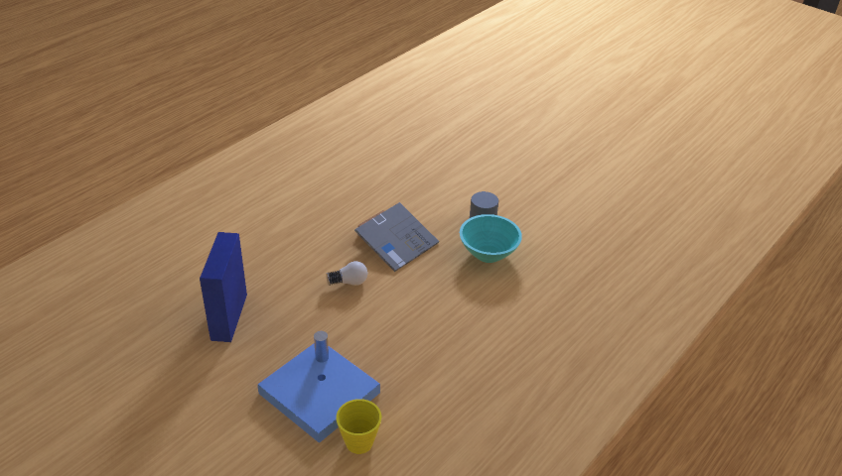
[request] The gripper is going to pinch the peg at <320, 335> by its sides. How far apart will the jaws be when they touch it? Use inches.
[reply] 0.6
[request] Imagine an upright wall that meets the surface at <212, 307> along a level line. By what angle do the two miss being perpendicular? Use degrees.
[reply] 90
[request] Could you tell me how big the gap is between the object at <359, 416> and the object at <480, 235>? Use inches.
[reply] 10.8
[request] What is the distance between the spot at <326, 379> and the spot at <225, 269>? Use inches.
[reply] 6.4
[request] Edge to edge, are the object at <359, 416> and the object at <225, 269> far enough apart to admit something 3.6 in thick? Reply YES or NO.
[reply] YES.
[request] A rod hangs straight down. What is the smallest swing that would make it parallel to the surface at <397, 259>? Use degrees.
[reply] 72
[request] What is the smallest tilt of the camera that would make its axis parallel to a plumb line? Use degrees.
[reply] 50
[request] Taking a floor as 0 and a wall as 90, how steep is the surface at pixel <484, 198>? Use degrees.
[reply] 0
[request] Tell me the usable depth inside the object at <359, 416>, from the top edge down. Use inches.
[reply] 1.6
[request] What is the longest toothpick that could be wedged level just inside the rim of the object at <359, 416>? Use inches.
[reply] 1.6
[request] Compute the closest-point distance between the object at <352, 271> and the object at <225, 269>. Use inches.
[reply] 3.8
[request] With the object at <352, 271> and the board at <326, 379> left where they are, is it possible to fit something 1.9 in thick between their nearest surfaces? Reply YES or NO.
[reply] YES.
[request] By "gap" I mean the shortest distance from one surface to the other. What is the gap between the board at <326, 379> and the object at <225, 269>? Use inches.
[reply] 3.2
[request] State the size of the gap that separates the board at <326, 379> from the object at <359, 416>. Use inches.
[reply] 0.5
